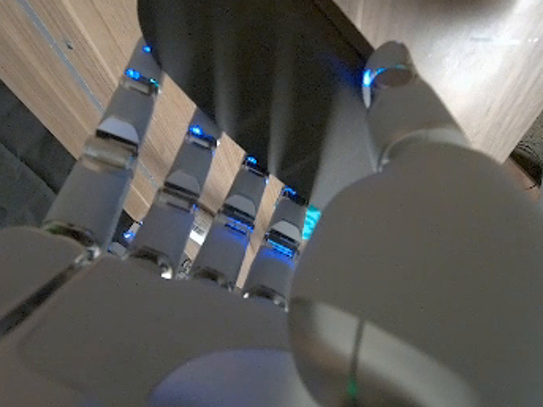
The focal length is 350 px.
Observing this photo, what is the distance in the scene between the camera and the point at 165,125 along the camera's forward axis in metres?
0.433

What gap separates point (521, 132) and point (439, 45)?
74mm

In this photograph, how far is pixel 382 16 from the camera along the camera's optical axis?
0.642 ft

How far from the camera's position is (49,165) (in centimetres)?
83.2

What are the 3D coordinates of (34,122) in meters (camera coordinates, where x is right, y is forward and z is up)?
(-0.518, 0.757, 0.164)

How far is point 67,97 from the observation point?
0.515 m

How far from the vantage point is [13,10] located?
15.16 inches

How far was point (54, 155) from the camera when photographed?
2.720 ft

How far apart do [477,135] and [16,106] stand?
0.829m

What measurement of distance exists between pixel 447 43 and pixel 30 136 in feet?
2.793

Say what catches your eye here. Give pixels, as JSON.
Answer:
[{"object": "dark case", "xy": [243, 59]}]

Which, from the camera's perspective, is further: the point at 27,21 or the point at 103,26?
the point at 27,21

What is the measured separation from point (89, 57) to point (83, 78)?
59 millimetres

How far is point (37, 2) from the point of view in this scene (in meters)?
0.350

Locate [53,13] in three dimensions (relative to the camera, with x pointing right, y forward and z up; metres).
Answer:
(-0.224, 0.354, 0.180)

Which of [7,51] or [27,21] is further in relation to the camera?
[7,51]

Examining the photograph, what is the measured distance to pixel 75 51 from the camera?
0.396 meters
